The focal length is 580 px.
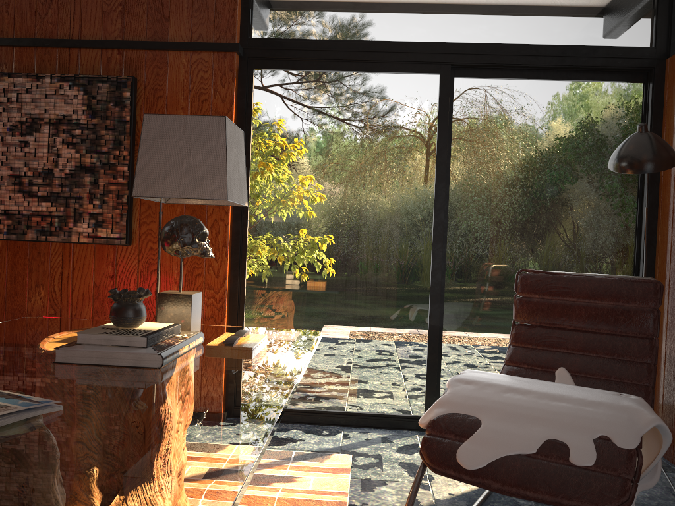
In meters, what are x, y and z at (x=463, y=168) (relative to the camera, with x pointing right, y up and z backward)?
(0.66, 0.45, -3.09)

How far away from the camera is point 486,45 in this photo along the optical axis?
301cm

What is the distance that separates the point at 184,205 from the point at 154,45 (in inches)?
33.1

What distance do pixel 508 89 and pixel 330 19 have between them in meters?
1.01

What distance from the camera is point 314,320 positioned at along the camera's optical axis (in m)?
3.10

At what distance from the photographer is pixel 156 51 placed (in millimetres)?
3042

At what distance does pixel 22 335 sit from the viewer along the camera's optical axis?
1864mm

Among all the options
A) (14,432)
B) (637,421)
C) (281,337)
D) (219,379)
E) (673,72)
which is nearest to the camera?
(14,432)

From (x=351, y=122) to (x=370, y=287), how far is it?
0.88 meters

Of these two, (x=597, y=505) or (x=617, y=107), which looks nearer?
(x=597, y=505)

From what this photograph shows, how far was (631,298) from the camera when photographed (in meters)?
2.38

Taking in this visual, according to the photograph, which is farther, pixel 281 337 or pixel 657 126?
pixel 657 126

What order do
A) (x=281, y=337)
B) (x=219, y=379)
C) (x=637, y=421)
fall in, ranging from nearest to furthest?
(x=219, y=379) < (x=637, y=421) < (x=281, y=337)

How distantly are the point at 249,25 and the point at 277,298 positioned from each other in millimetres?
1448

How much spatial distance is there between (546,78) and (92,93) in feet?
7.71

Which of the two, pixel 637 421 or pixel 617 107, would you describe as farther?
pixel 617 107

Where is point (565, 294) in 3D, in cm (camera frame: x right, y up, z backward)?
(98, -18, -251)

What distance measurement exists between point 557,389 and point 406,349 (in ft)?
4.33

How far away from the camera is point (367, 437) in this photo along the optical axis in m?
2.93

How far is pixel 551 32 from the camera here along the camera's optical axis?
9.87 ft

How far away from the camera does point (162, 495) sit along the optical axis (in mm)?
761

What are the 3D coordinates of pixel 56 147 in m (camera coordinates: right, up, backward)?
(-1.45, 0.54, -3.02)

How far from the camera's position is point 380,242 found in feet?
10.1
